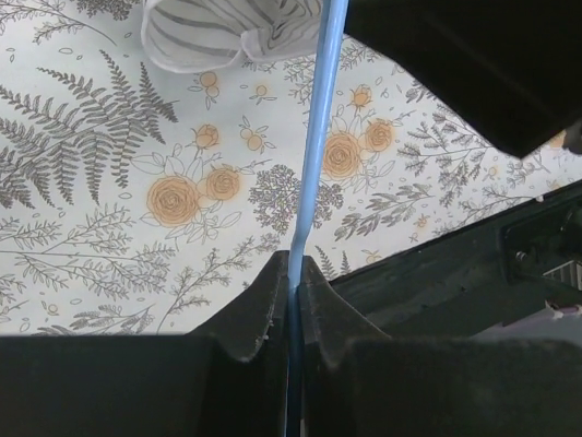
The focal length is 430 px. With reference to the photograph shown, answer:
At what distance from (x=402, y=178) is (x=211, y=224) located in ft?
0.597

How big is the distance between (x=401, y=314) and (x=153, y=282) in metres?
0.240

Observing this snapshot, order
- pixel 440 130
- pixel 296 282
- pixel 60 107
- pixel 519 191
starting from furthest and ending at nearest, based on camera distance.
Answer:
pixel 519 191 > pixel 440 130 > pixel 60 107 > pixel 296 282

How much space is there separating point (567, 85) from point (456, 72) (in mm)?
32

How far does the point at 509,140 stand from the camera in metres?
0.137

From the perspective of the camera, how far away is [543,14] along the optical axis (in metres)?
0.103

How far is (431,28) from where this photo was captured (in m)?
0.125

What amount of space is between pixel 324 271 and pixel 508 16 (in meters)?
0.303

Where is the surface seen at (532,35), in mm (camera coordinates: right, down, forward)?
(64, -48, 110)

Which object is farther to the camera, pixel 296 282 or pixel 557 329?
pixel 557 329

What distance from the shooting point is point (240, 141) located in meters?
0.348

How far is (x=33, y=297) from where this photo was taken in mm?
320

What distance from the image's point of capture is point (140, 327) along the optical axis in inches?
13.75

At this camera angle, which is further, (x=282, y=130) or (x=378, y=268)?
(x=378, y=268)

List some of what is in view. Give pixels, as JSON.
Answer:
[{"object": "light blue hanger", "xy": [322, 110]}]

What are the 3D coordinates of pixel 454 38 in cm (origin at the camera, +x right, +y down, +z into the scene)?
(4.8, -5.3, 12.3)

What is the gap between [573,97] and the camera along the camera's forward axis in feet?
0.381

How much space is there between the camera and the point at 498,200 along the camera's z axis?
443 millimetres
